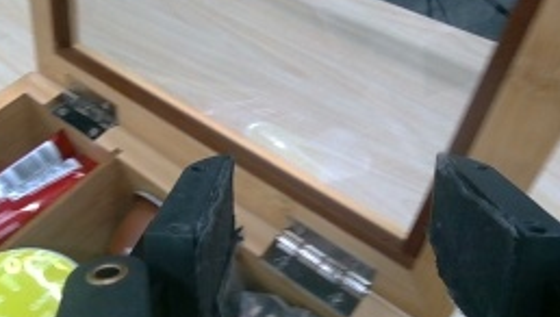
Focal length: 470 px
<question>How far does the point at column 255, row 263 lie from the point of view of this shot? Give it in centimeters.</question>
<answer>The photo places the point at column 255, row 263 at a depth of 17.9 cm.</answer>
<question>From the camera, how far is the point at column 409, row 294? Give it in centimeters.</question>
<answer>The camera is separated from the point at column 409, row 294 by 15.7 cm.</answer>
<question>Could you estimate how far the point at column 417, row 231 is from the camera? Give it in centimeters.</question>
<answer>From the viewpoint of this photo, the point at column 417, row 231 is 14.6 cm away.</answer>
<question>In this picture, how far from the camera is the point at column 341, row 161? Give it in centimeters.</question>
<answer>The estimated depth of the point at column 341, row 161 from the camera is 29.4 cm.</answer>
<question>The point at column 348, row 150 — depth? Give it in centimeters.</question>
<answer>Looking through the camera, the point at column 348, row 150 is about 29.9 cm away.</answer>
